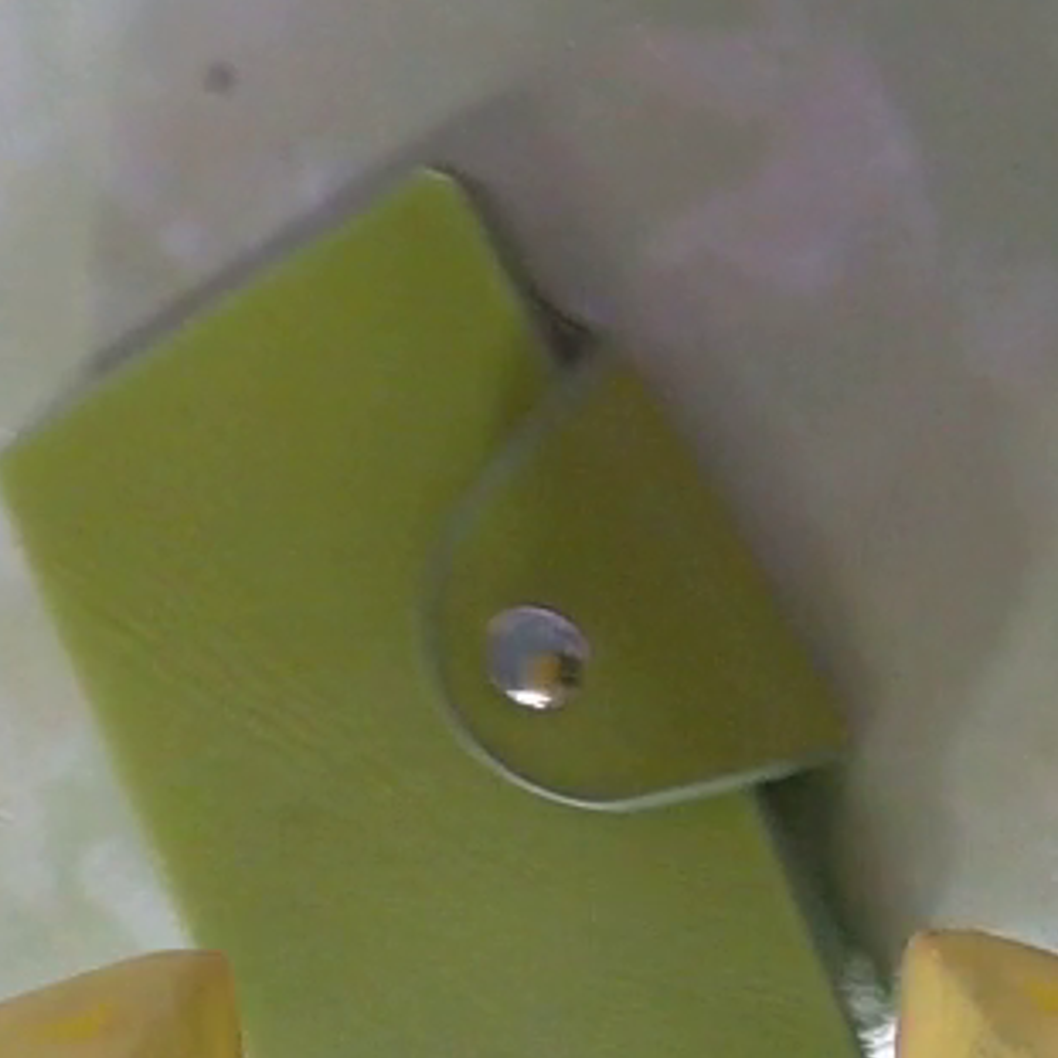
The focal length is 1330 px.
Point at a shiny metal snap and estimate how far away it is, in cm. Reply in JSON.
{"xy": [539, 648], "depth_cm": 13.5}
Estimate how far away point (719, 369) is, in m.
0.144
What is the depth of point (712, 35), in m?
0.142
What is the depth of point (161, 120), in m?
0.172
